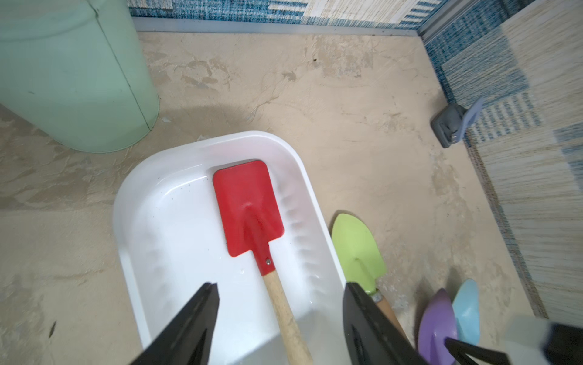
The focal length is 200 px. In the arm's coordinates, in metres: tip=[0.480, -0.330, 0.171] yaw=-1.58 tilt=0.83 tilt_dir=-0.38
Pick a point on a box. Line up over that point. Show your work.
Box: pixel (158, 240)
Going straight down, the gripper lands at: (233, 264)
Offset right in the picture: about -0.074 m
Offset up in the picture: about 0.023 m
Picture right, in the arm's axes = (cos(yaw), sin(yaw)) = (cos(-1.58), sin(-1.58)) = (-0.009, -1.000)
Picture up, in the arm's axes = (-sin(yaw), cos(yaw)) = (1.000, -0.009)
Move = offset right * picture right + offset up * picture up = -0.074 * (-0.009, -1.000) + 0.023 * (1.000, -0.009) = (0.024, 0.074) m
Goal = tip + move = (0.480, -0.330) + (0.024, 0.074) = (0.504, -0.256) m
Distance to move = sqrt(0.024^2 + 0.074^2) = 0.078 m
Lined up to begin with (within 0.02 m)? 0.078 >= 0.02, so no
